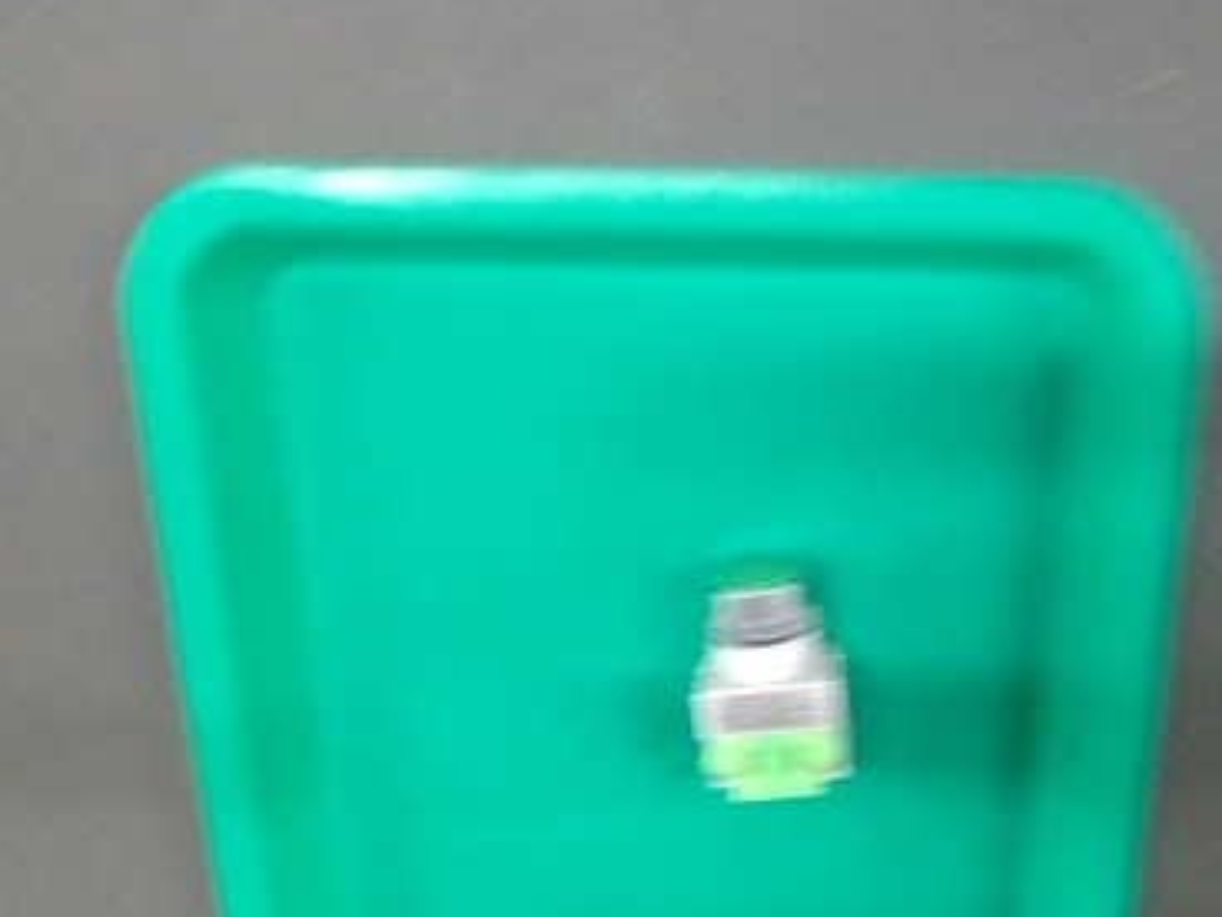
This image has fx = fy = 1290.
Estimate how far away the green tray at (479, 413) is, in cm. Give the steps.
Actual span: about 26.4 cm
Opposite edges: (185, 700), (1158, 721)
Span in the image = sqrt((1158 - 185)^2 + (721 - 700)^2) = 973 px
Depth = focal length * actual span / span in the image = 1290 * 26.4 / 973 = 35.0 cm
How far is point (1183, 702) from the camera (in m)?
0.373
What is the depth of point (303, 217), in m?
0.309
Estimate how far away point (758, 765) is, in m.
0.352
